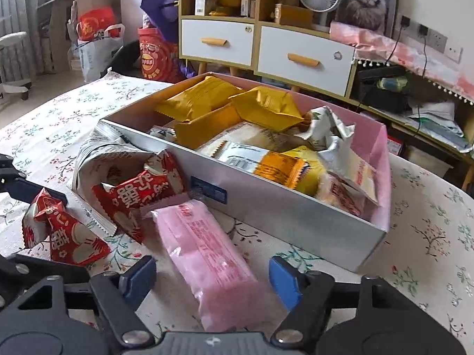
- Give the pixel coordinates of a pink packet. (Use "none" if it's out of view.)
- (210, 263)
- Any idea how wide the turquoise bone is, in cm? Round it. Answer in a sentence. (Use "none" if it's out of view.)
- none
